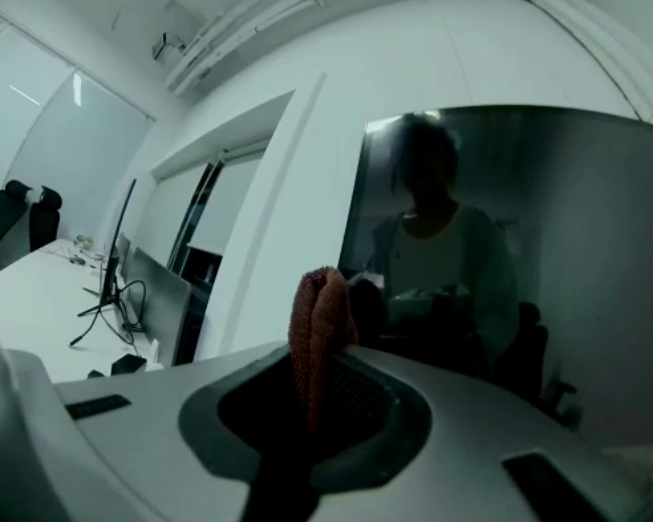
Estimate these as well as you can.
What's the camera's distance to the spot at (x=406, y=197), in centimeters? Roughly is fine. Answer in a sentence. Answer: From the viewpoint of this photo, the spot at (x=406, y=197) is 10 cm away.
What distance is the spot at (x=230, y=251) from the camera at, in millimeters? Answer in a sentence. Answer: In this image, the depth of the spot at (x=230, y=251) is roughly 492 mm.
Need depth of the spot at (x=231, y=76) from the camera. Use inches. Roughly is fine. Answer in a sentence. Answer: The distance between the lens and the spot at (x=231, y=76) is 55 in.
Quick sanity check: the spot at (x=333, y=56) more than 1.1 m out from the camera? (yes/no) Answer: no
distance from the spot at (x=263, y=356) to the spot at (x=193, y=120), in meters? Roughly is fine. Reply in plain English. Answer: Straight-line distance, the spot at (x=263, y=356) to the spot at (x=193, y=120): 2.32 m.
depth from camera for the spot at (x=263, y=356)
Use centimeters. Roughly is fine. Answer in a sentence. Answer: Seen from the camera, the spot at (x=263, y=356) lies at a depth of 9 cm.
